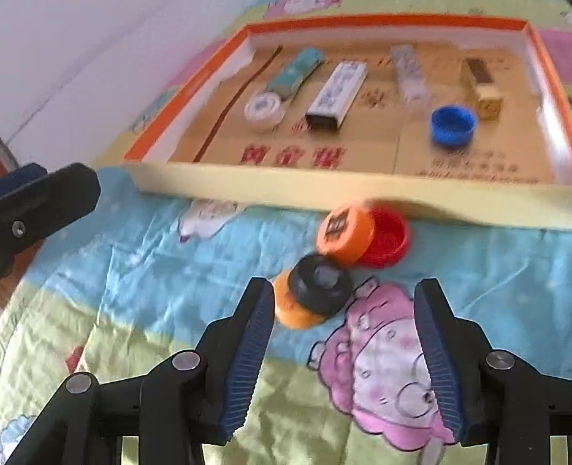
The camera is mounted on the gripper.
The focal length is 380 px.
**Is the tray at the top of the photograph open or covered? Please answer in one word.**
Open

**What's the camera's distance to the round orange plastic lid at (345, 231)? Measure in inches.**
7.1

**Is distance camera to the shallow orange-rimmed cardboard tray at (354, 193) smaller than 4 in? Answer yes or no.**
no

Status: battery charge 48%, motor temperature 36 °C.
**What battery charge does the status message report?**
48%

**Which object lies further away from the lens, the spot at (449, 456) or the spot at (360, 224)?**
spot at (360, 224)

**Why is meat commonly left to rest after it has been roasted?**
Resting allows the juices to redistribute, so that less is lost when the meat is carved.

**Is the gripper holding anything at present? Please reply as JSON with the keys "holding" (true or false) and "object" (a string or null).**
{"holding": false, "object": null}

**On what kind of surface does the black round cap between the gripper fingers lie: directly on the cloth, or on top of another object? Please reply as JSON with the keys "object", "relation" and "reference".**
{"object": "black round cap", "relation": "on top of", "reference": "orange round cap"}

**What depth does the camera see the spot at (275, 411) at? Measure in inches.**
6.2

